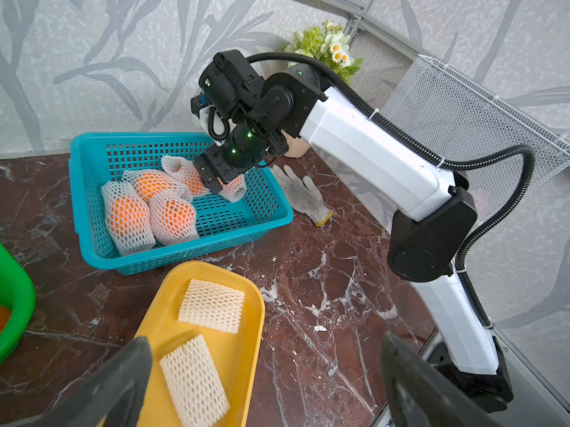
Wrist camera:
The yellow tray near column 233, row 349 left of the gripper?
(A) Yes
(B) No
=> (A)
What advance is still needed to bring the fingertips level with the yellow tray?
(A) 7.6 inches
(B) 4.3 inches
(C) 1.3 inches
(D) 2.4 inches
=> (A)
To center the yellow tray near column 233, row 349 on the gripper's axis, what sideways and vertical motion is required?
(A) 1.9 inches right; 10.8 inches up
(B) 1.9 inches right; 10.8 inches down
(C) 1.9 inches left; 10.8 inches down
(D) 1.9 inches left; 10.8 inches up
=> (C)
